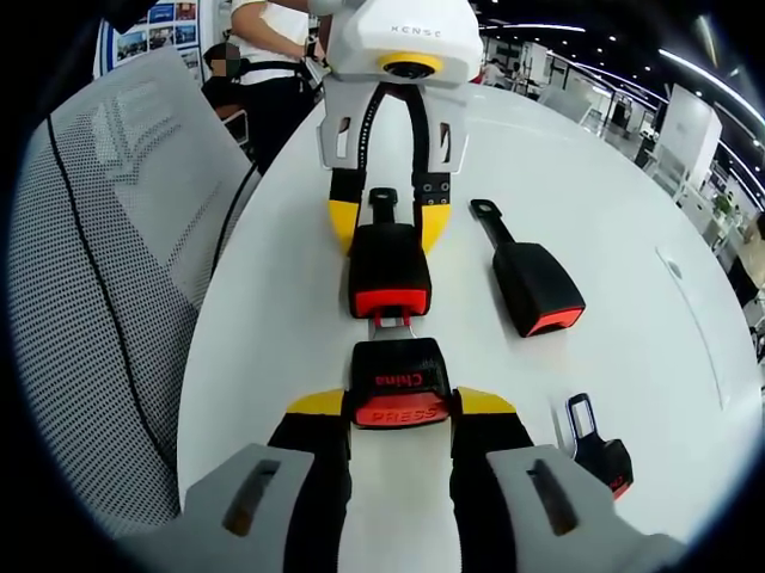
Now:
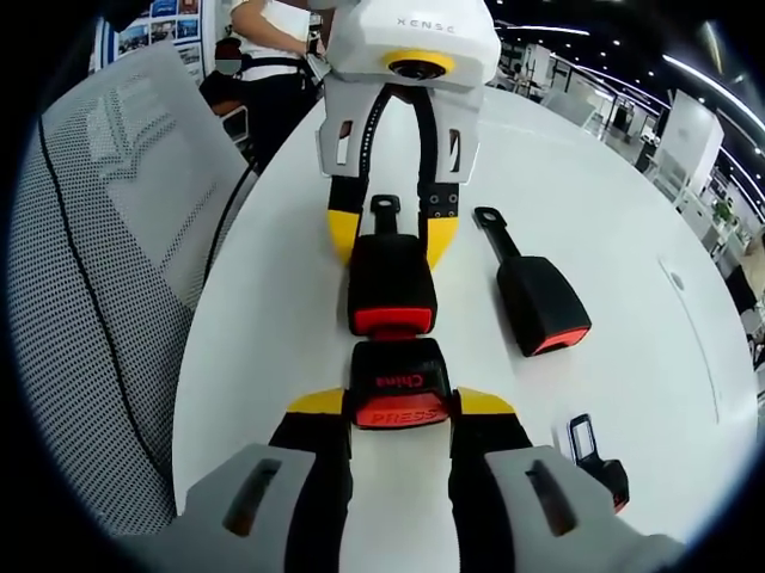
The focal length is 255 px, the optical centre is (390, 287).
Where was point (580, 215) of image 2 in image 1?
[575, 205]
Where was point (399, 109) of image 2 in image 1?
[394, 107]
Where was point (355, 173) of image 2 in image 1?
[354, 165]
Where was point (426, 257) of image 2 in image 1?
[421, 242]
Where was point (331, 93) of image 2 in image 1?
[330, 93]
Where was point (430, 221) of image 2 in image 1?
[424, 208]
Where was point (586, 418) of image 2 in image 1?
[584, 397]
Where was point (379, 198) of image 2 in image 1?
[377, 191]
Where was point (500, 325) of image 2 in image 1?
[496, 308]
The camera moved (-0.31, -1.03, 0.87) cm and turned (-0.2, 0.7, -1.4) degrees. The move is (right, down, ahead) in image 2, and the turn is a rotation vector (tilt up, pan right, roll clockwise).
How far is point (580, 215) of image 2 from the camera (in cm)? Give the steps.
In image 1: (575, 205)
Lens distortion: too large to triangulate
Depth by eye ≈ 26.9 cm
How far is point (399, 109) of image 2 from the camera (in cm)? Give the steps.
In image 1: (394, 107)
Lens distortion: too large to triangulate
Depth by eye ≈ 52.3 cm
